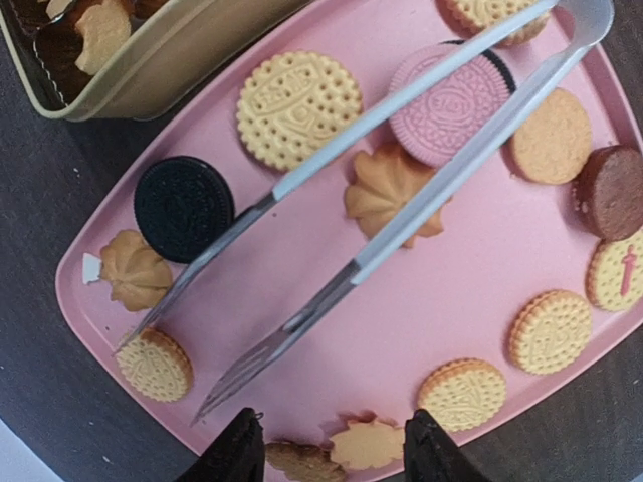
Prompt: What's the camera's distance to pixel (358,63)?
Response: Looks like 11.6 cm.

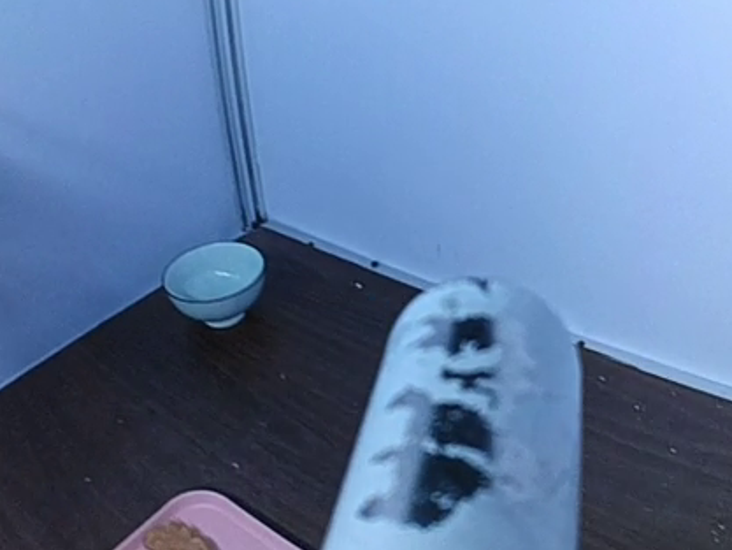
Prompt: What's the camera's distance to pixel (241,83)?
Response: Looks like 73.8 cm.

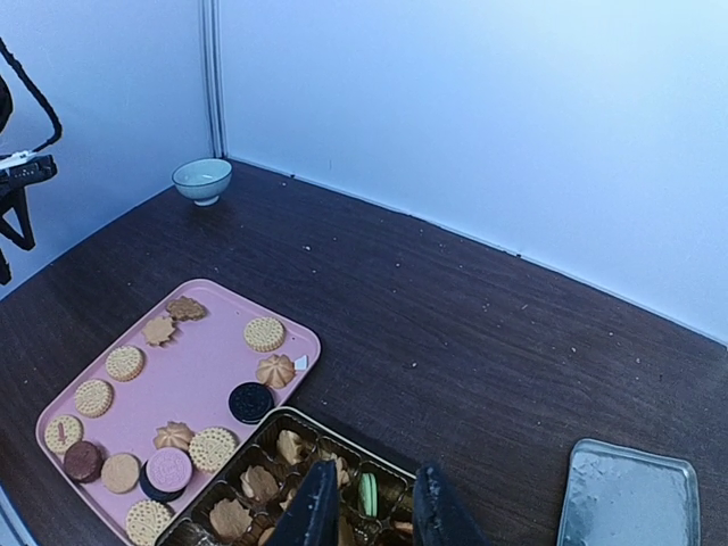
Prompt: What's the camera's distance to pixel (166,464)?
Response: Looks like 28.8 cm.

